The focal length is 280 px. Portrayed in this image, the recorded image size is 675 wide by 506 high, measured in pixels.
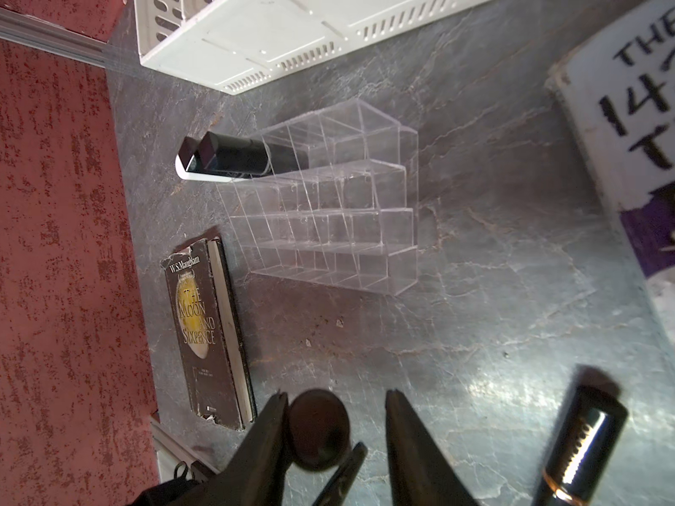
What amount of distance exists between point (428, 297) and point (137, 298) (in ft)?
2.133

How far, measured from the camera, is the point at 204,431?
0.451 m

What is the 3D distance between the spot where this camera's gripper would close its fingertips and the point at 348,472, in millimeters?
44

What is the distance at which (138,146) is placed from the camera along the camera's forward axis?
483 millimetres

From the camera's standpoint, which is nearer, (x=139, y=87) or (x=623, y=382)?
(x=623, y=382)

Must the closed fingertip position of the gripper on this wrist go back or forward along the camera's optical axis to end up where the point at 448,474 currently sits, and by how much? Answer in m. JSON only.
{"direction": "back", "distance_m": 0.032}

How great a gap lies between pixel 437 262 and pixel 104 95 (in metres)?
0.757

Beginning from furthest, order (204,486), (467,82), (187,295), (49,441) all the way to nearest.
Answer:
(49,441), (187,295), (467,82), (204,486)

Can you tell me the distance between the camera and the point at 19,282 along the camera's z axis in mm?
476

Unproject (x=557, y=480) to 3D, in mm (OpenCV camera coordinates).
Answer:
(113, 109, 150)

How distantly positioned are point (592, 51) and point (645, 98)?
0.027 metres

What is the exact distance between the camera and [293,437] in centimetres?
8.2

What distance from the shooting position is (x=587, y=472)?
0.464 ft

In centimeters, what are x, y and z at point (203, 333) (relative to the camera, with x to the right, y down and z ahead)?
(-17.7, 9.8, 37.2)

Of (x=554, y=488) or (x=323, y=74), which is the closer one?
(x=554, y=488)

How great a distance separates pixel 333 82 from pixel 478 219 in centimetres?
14.8

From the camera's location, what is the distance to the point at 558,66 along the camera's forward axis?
12.6 cm

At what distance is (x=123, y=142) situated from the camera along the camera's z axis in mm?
523

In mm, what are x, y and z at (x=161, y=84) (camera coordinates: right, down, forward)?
(-254, -228, 401)

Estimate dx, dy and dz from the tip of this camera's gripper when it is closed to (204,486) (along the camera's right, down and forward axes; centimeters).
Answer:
(-6.5, 6.0, 4.6)

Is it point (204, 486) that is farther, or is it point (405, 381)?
point (405, 381)

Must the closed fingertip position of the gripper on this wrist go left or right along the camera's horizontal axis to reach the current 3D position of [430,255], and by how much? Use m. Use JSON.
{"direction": "right", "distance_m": 0.063}

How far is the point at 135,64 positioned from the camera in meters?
0.450

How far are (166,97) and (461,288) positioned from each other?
17.84 inches

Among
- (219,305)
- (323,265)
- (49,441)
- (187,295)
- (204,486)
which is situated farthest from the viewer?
(49,441)

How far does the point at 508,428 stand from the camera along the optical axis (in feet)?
0.580

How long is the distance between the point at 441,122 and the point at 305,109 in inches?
4.75
